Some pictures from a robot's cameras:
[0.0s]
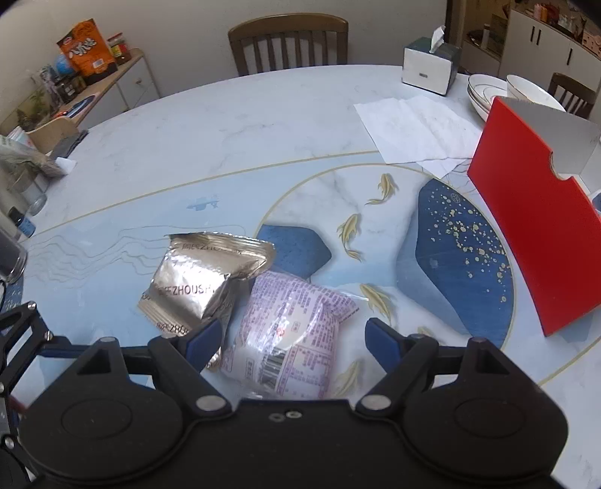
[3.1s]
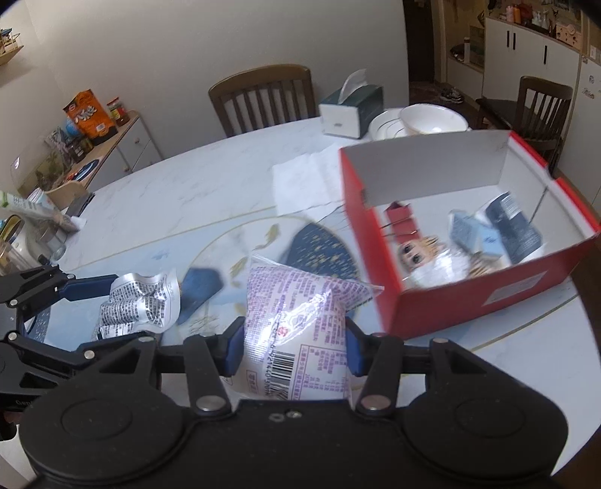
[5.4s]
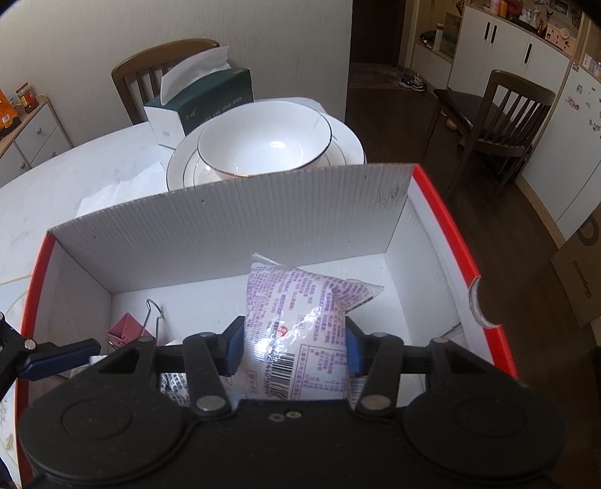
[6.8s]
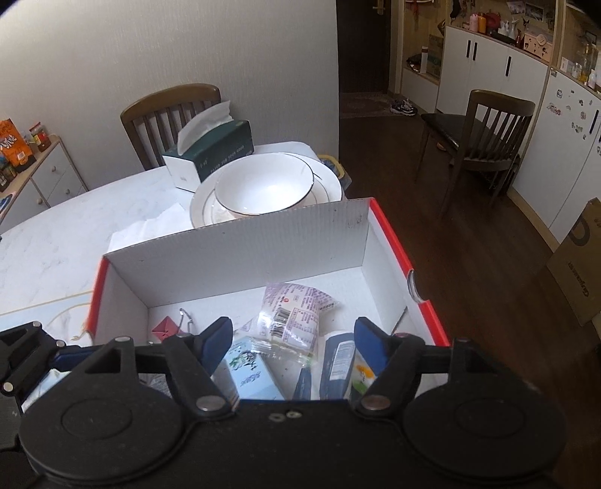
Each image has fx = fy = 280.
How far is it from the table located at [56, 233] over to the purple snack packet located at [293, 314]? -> roughly 56.4 cm
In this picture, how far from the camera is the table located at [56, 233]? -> roughly 44.4 cm
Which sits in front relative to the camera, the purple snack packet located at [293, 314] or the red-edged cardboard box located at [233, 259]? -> the purple snack packet
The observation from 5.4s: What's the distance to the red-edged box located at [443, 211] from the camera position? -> roughly 14.6 cm
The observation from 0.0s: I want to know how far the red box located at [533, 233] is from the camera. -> roughly 18.3 cm
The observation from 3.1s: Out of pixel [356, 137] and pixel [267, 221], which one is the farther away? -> pixel [356, 137]
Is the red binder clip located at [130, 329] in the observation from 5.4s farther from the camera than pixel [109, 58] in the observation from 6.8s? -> no
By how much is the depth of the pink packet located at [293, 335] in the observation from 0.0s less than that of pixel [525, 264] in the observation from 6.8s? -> 99.6 cm
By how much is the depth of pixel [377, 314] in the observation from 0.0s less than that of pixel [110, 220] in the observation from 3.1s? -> 34.0 cm
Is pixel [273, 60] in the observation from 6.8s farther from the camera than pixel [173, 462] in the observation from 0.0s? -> yes
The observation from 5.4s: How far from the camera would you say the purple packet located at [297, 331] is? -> roughly 11.5 cm
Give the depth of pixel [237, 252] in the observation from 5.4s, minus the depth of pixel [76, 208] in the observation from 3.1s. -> -40.5 cm
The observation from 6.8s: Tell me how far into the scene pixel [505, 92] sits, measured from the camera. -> roughly 115.3 cm
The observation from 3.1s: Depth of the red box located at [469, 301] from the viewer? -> roughly 21.3 cm
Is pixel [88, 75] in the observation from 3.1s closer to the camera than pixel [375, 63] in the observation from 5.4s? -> yes
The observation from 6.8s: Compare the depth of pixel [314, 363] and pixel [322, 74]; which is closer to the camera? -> pixel [314, 363]
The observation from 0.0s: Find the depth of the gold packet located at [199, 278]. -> roughly 18.6 cm
